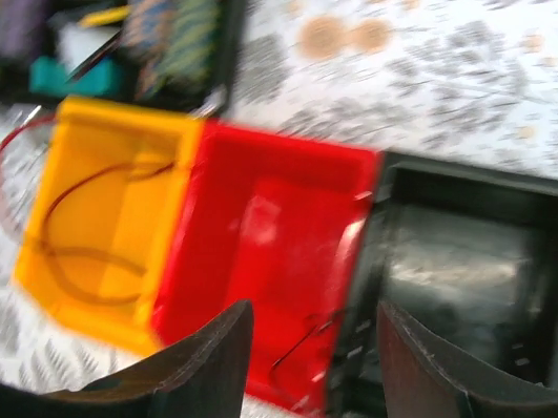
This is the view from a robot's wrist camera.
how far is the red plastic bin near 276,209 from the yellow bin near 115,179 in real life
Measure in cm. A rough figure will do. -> 15 cm
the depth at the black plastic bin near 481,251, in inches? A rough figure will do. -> 11 in
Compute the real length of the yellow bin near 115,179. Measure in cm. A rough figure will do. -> 18 cm
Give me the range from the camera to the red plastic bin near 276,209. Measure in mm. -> 334 mm
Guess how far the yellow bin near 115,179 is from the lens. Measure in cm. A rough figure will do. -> 35 cm
